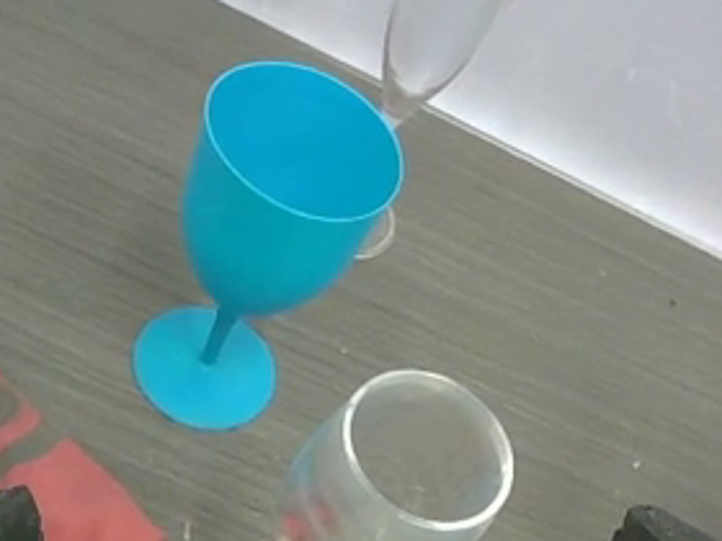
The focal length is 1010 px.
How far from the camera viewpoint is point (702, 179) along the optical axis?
0.727 m

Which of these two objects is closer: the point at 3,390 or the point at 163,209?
the point at 3,390

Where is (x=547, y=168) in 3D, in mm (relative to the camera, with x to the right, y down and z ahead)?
(131, -69, 726)

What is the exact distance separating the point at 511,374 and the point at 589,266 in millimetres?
123

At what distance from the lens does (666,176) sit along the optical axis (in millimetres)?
732

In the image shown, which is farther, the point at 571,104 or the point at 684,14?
the point at 571,104

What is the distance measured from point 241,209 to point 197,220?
0.034m

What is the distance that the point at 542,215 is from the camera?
69.1 cm

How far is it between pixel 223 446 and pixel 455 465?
190 mm

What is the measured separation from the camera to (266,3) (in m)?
0.718

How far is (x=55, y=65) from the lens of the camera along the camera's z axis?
0.618 meters

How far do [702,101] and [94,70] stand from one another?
1.284ft

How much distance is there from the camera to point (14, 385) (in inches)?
18.66

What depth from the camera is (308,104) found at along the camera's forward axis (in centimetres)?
43.8

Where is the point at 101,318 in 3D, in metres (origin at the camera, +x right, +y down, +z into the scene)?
(-0.133, 0.025, 0.515)

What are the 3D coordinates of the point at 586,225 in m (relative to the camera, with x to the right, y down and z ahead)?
(0.153, -0.029, 0.702)

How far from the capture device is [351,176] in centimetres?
43.7

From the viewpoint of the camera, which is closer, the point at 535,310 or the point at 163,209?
the point at 163,209

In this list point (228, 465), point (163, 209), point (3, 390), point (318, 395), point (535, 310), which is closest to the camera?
point (3, 390)

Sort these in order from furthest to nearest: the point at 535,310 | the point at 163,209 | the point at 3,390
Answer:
the point at 535,310
the point at 163,209
the point at 3,390

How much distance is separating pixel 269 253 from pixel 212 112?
0.060m

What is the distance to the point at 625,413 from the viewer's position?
603 mm

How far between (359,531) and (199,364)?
22.6 centimetres
